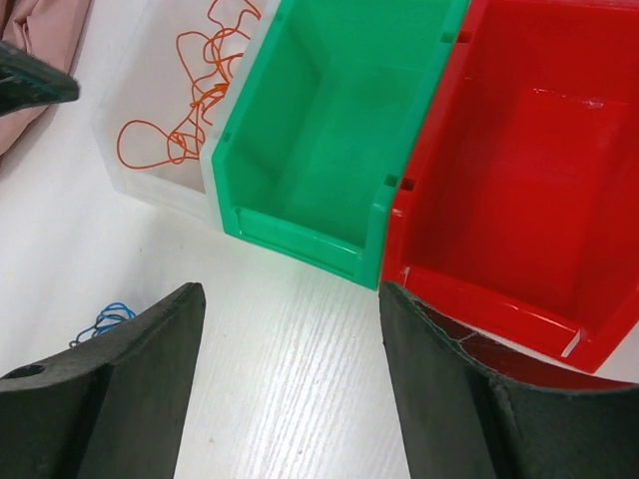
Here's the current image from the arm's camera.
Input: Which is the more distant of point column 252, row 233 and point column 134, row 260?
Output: Point column 134, row 260, it's more distant.
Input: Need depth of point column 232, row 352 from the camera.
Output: Maybe 12.8 inches.
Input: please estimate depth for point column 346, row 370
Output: Somewhere near 11.7 inches.
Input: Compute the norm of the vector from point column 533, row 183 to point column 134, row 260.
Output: Straight line: 12.6 inches.
